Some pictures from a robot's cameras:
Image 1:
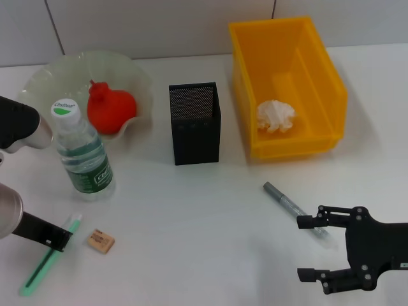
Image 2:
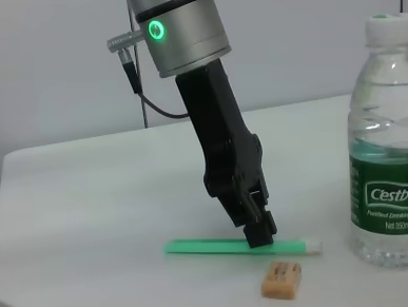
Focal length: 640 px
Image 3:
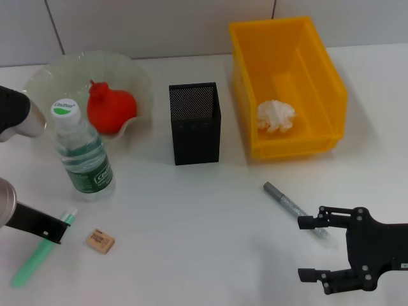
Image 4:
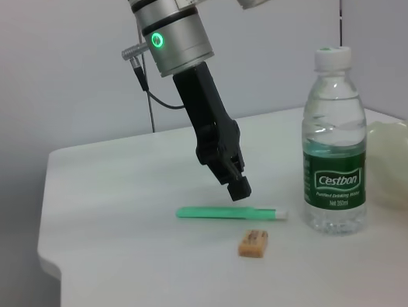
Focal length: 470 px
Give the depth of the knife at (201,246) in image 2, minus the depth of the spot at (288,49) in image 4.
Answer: -42.0 centimeters
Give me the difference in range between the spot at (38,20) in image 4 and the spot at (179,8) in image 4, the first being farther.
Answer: 38.6 centimeters
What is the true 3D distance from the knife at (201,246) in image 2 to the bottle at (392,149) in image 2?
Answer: 17.0 centimeters
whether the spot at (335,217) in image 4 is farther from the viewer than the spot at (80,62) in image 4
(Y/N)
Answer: N
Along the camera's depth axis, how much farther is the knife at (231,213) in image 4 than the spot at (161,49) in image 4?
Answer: 9.7 centimeters
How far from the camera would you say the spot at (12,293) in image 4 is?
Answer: 92.9 centimeters
